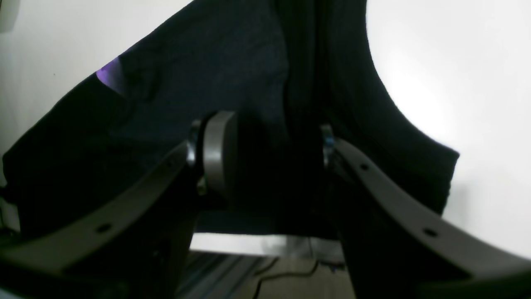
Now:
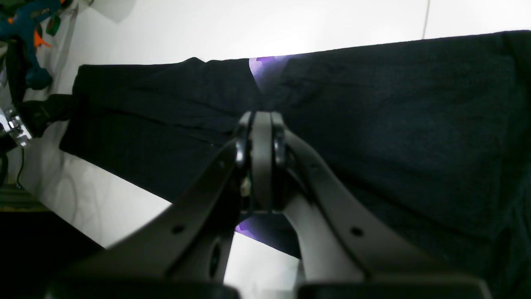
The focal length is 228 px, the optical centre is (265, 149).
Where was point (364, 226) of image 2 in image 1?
on the gripper
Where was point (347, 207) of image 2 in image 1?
on the gripper
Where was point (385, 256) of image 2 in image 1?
on the gripper
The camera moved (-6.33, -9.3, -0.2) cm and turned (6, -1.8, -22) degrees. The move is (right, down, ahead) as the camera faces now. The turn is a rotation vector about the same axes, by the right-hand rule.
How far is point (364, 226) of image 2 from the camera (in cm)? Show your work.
Same point in image 1: it moves with the camera, so can't triangulate
Depth ≈ 6.0 cm
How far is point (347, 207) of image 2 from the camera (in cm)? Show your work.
Same point in image 1: it moves with the camera, so can't triangulate
Depth ≈ 6.6 cm
